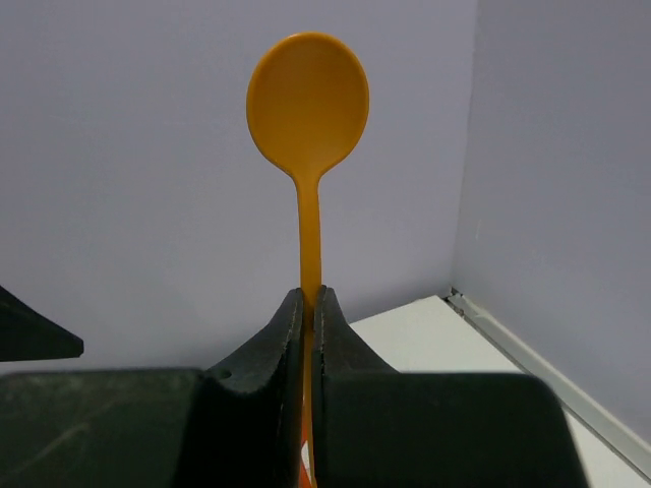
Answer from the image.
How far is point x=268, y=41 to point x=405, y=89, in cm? 17.4
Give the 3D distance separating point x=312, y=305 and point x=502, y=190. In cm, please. 44.9
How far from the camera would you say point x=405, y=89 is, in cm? 48.0
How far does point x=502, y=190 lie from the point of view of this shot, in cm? 50.8
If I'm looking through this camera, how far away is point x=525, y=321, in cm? 52.5
